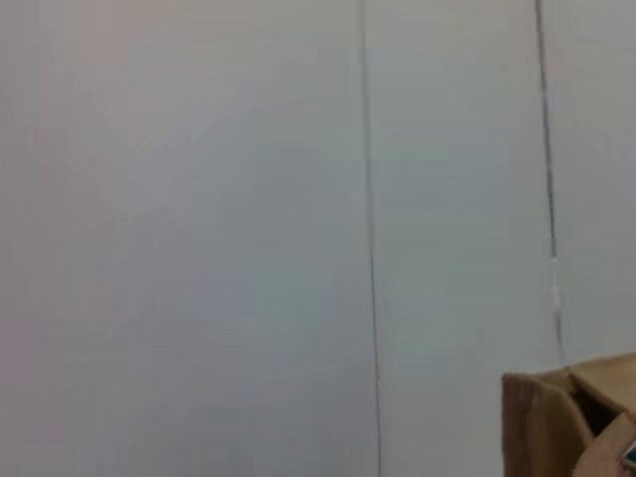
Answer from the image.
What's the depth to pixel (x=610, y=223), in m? Its depth is about 0.830 metres.
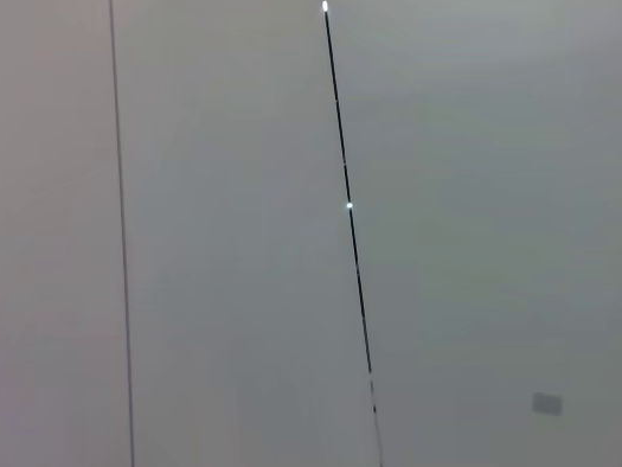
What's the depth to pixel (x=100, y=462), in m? Its depth is about 0.503 metres.
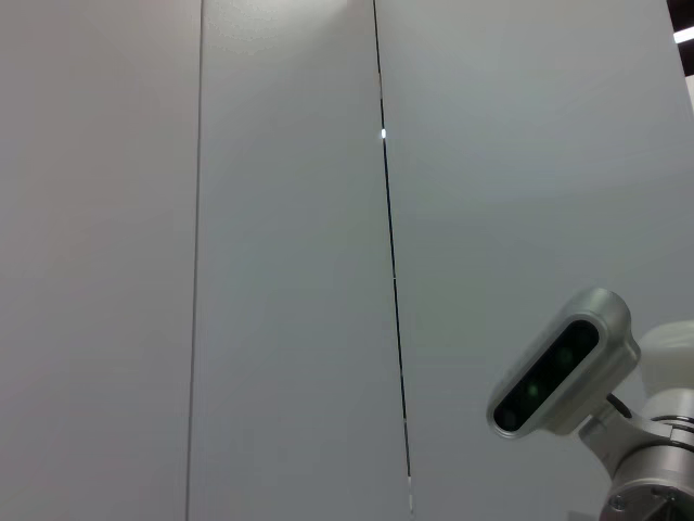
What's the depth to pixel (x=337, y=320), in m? Its depth is about 0.761 metres.
